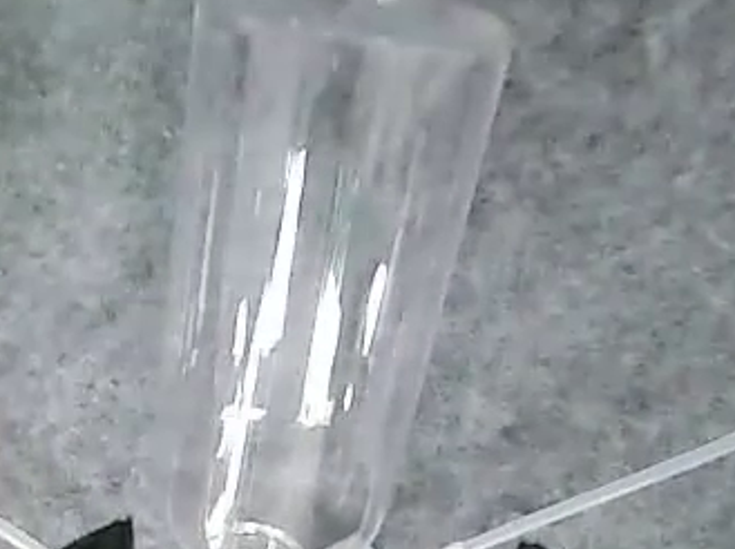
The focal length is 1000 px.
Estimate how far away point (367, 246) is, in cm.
17.9
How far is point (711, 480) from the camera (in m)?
0.202
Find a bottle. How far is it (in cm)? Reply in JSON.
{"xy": [342, 90], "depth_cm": 16.8}
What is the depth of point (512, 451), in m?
0.197
